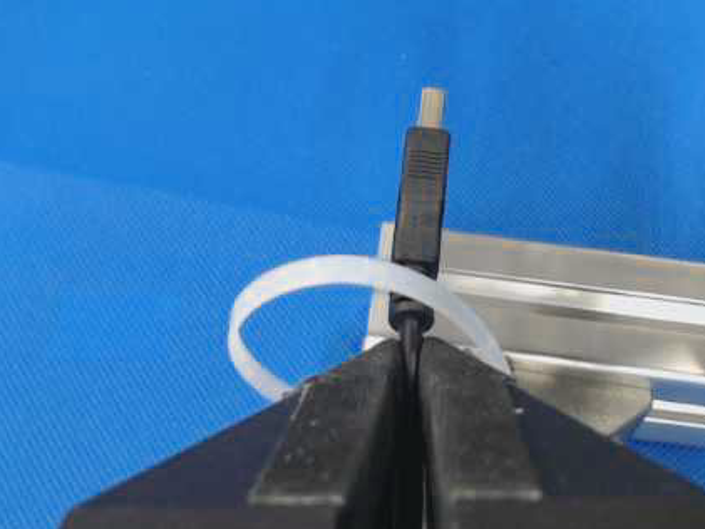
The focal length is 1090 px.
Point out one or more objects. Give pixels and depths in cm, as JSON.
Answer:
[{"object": "plug", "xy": [422, 210], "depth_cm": 14.8}]

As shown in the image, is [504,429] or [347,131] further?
[347,131]

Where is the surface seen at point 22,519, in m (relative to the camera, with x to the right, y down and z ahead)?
(-0.065, 0.050, 0.216)

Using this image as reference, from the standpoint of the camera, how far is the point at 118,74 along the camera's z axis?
11.20 inches

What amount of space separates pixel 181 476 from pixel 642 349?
0.431 feet

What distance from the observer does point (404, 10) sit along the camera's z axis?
30.0 cm

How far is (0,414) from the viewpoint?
0.229 metres

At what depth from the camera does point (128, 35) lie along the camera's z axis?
0.959 feet

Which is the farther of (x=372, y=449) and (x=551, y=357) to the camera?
(x=551, y=357)

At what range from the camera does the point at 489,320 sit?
21.3cm

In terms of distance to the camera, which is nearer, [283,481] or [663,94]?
[283,481]

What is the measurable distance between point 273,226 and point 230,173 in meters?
0.019

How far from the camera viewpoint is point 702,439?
8.75 inches

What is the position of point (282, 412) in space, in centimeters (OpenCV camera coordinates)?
(-0.8, 1.6, 11.9)

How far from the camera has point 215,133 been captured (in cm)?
27.4

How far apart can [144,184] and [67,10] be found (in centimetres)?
6.4

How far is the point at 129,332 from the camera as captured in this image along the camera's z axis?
0.241 m

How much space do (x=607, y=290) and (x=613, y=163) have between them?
65mm
